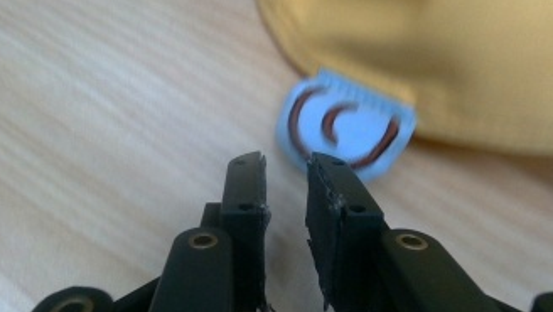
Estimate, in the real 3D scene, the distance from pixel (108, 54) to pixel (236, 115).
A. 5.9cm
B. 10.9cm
A
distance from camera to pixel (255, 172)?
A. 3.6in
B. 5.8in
A
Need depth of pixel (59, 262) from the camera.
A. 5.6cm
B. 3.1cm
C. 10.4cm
C
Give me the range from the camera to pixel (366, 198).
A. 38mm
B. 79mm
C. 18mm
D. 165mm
B
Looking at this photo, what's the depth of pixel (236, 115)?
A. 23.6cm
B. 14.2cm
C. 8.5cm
B
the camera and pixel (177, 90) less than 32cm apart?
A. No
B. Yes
B
